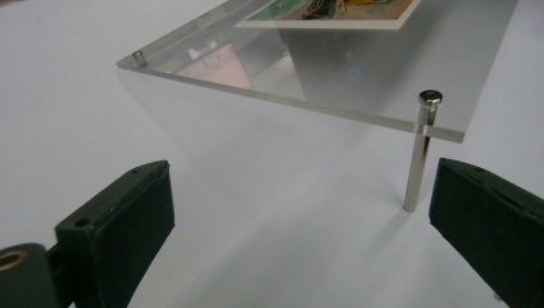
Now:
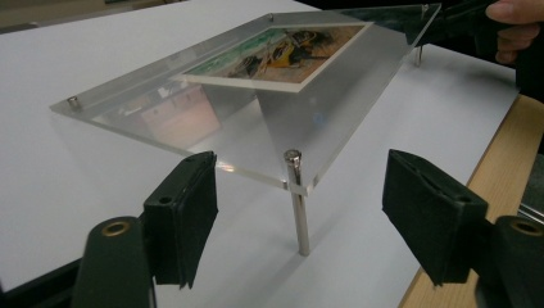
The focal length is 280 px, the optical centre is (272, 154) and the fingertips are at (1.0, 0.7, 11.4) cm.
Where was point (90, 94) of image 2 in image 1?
[153, 46]
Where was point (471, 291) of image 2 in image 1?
out of view
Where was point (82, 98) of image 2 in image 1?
[146, 51]
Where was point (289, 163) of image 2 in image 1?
[424, 106]
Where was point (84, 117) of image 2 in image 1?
[151, 71]
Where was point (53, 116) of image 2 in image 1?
[120, 72]
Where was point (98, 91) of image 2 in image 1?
[160, 42]
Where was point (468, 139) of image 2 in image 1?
out of view
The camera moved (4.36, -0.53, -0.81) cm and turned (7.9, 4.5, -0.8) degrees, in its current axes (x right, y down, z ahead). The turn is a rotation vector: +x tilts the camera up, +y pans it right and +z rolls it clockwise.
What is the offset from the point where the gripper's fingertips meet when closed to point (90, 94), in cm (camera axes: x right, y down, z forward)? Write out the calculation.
Same point in image 1: (153, 46)
Lens distortion: small
With the camera's turn undone = (153, 46) rotated by (-7.9, -4.5, 0.8) degrees = (133, 84)
Parallax in x = 133 - 90 = 43 px
Pixels from centre = 133 - 272 = -139 px
Depth = (focal length · move right - pixels from centre · move ahead) / parallax = (280 · 4.36 - (-139) · (-0.81)) / 43 = (1220.8 - 112.59) / 43 = 1108.21 / 43 = 25.8 cm
Right of the camera ≈ -17.0 cm
Down from the camera ≈ -5.6 cm
From the fingertips = (right, down, depth) - fingertips = (-17.0, -5.6, 25.8) - (1.0, 0.7, 11.4) = (-18.0, -6.3, 14.4) cm
Would the fingertips close on that exact spot? no
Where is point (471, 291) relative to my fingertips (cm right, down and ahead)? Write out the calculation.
Same point in image 1: out of view, so can't triangulate
Depth ≈ 14.4 cm
Right of the camera ≈ 10.4 cm
Down from the camera ≈ 7.2 cm
From the fingertips = (right, down, depth) - fingertips = (10.4, 7.2, 14.4) - (1.0, 0.7, 11.4) = (9.4, 6.5, 3.0) cm
Would the fingertips close on that exact spot? no
